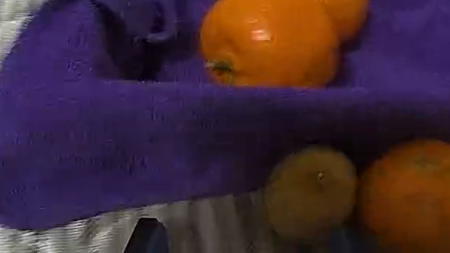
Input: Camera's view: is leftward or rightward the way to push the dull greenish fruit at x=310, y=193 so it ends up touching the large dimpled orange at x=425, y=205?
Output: rightward
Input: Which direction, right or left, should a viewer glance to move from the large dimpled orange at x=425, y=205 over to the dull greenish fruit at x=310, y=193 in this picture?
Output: left
